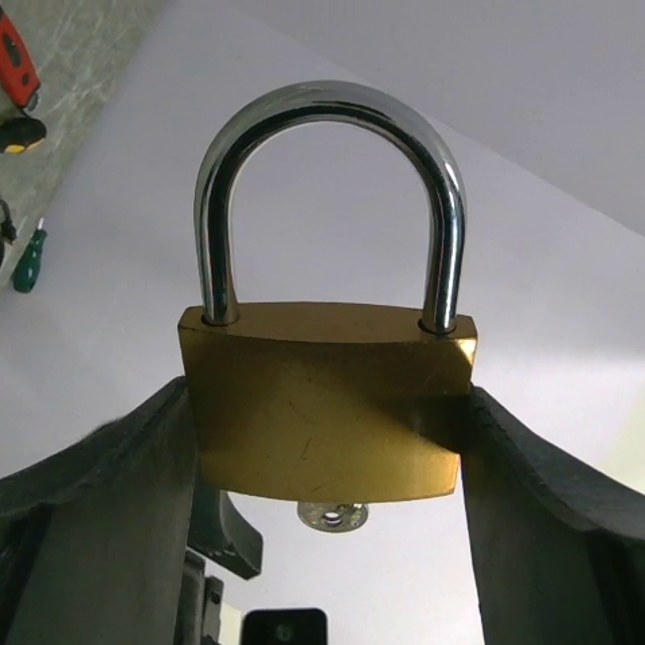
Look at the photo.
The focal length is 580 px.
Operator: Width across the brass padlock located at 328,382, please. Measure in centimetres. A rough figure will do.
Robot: Roughly 5cm.
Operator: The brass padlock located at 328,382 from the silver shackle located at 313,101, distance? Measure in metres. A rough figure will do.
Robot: Roughly 0.06m.
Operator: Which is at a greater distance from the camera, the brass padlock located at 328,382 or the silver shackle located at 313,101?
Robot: The brass padlock.
